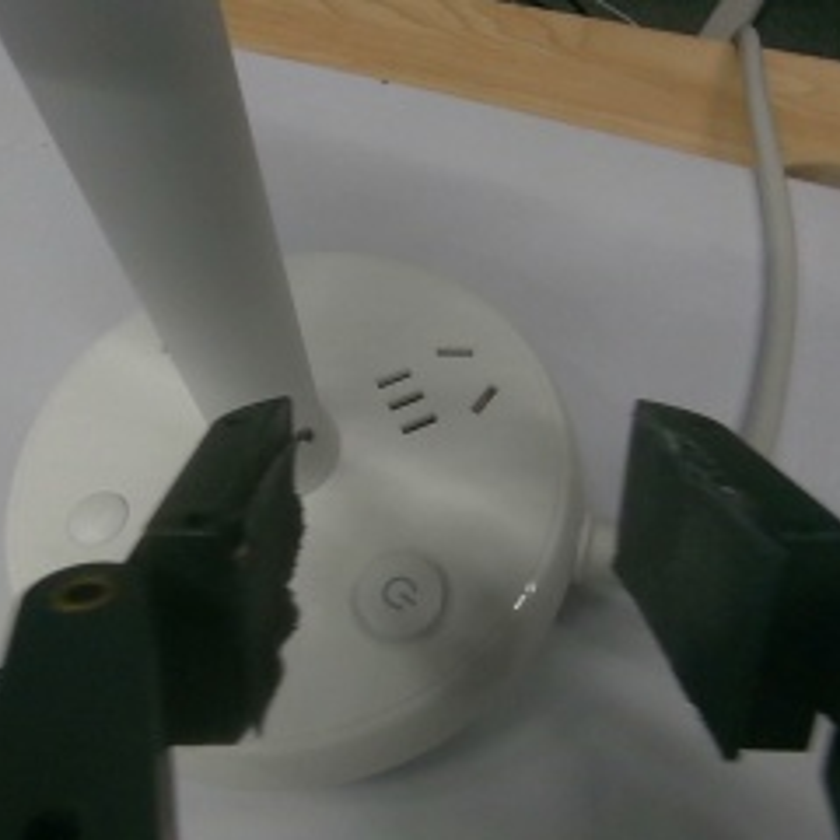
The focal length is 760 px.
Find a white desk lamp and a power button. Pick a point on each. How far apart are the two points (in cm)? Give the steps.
White desk lamp: at (439, 481), depth ≈ 14.8 cm
Power button: at (404, 582), depth ≈ 13.7 cm
Difference in the image plane ≈ 1.9 cm
Depth difference = 14.8 − 13.7 = 1.1 cm
Straight-line distance = √(difference in the image plane² + depth difference²) = √(1.9² + 1.1²) = 2.2 cm
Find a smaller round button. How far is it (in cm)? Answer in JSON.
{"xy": [99, 516], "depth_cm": 15.1}
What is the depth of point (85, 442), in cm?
16.1
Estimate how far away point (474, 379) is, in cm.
16.1
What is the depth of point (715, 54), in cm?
30.1
